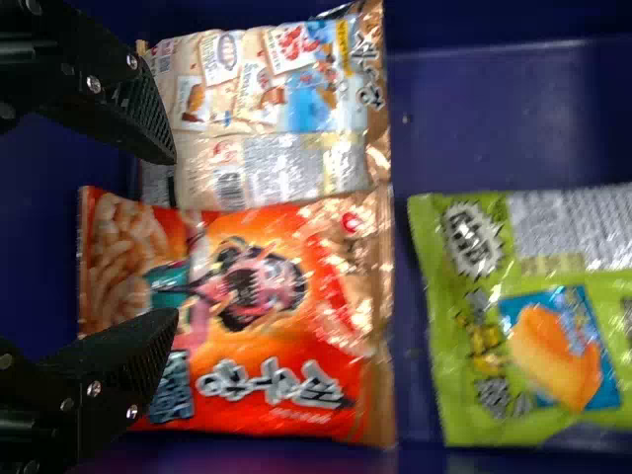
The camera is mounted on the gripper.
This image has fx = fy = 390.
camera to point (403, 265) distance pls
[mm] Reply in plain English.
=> Point (403, 265) is at a depth of 291 millimetres.
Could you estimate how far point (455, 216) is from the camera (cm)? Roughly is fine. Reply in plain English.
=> The estimated depth of point (455, 216) from the camera is 26 centimetres.
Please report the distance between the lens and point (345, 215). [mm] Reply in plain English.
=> From the viewpoint of this photo, point (345, 215) is 258 millimetres away.
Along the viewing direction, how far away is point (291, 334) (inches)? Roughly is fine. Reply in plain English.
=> From where the picture was taken, point (291, 334) is about 10 inches away.
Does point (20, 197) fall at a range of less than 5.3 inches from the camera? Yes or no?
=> no
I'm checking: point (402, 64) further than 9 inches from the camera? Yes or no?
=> yes
